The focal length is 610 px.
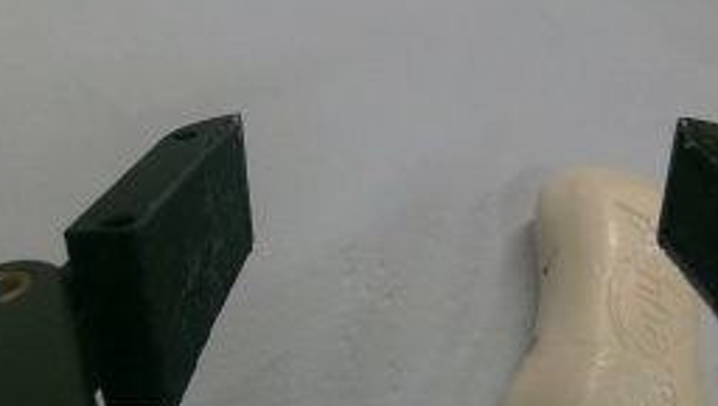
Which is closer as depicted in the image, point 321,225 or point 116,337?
point 116,337

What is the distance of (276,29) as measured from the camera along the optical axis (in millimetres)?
207

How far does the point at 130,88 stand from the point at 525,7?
0.488 ft

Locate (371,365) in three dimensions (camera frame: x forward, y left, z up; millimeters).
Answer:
(154, -4, -40)

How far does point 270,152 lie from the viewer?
181 mm

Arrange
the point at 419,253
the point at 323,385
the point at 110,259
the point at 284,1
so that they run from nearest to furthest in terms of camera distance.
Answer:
the point at 110,259, the point at 323,385, the point at 419,253, the point at 284,1

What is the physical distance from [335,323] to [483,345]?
40 mm

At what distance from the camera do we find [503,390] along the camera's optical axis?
0.155 meters

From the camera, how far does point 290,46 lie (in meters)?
0.204

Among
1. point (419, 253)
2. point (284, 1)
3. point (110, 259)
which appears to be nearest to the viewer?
point (110, 259)

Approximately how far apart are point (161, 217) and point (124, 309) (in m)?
0.012

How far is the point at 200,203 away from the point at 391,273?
0.087 metres

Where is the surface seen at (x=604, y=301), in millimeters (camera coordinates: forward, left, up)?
(138, -57, -23)

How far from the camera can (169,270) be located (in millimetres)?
81

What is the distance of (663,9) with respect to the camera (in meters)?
0.245

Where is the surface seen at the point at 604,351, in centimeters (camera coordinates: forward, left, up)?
(13.1, -5.4, -3.3)

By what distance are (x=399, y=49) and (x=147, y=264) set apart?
154mm

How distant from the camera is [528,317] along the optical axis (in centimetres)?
16.6

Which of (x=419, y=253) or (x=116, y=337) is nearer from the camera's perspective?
(x=116, y=337)

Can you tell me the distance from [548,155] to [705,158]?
11.0 centimetres

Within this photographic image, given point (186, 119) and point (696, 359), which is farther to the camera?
point (186, 119)

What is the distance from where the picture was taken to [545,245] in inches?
6.28

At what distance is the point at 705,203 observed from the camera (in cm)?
8.8
